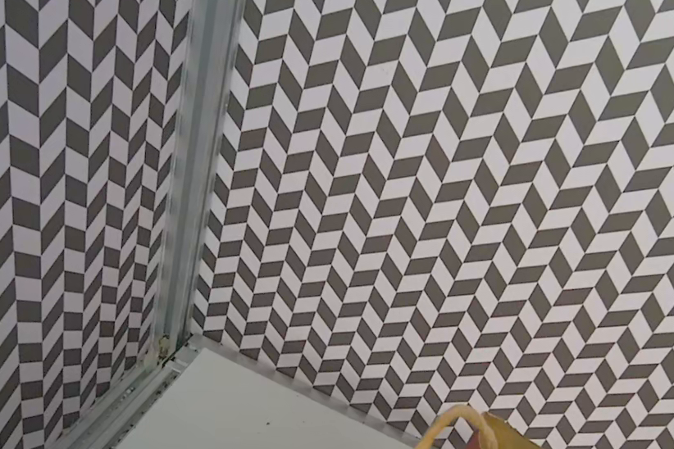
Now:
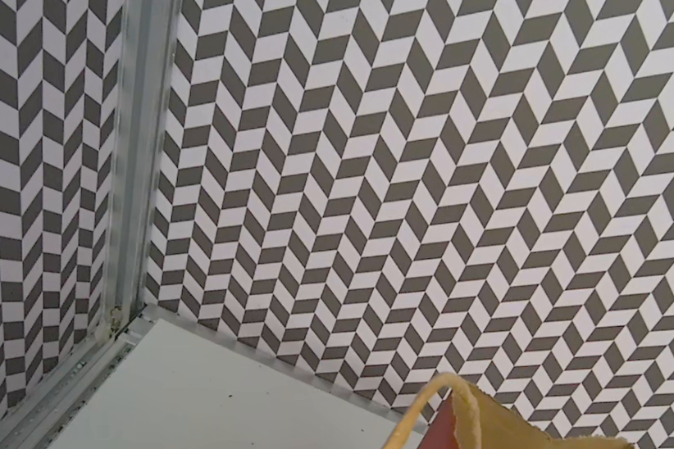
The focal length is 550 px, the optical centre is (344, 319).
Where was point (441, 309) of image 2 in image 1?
[473, 343]
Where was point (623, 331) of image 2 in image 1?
[656, 369]
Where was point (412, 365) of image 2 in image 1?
[444, 398]
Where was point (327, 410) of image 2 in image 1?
[361, 440]
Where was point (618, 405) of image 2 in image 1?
[653, 443]
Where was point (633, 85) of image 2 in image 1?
[662, 130]
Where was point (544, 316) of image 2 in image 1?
[576, 353]
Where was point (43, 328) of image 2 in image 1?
[95, 355]
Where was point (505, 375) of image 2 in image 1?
[537, 411]
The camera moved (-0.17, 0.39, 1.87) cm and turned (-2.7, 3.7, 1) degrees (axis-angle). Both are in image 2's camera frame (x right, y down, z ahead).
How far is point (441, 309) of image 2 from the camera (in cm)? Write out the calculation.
Same point in image 1: (473, 343)
Lens distortion: small
With the camera's turn undone = (473, 343) rotated by (2.7, -3.7, -1) degrees = (436, 315)
Disparity in y = 315 - 309 = 6 px, too small to triangulate
Depth ≈ 54.0 cm
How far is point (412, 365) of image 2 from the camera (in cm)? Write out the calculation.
Same point in image 1: (444, 398)
Lens distortion: small
With the camera's turn undone = (444, 398) rotated by (2.7, -3.7, -1) degrees = (408, 370)
Disparity in y = 370 - 365 = 5 px, too small to triangulate
Depth ≈ 58.3 cm
